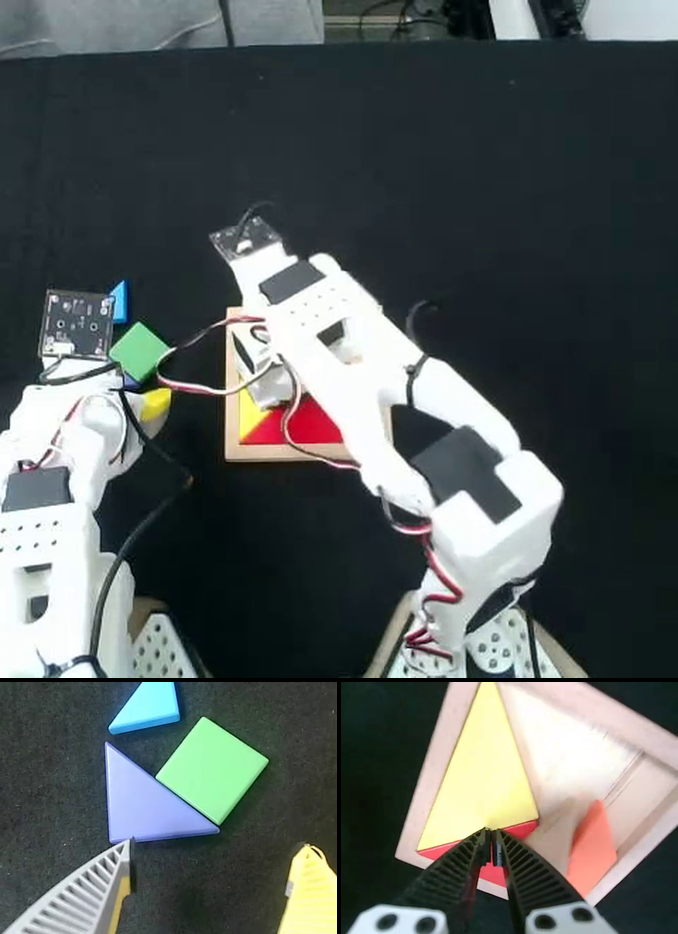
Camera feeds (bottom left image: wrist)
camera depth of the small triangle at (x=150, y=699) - 15 centimeters.
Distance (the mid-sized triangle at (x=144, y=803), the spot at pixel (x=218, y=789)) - 3 centimeters.
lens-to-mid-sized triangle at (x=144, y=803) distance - 14 centimeters.
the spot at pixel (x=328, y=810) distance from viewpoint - 14 centimeters.
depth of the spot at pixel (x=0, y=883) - 15 centimeters.
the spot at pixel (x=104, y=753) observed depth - 16 centimeters.
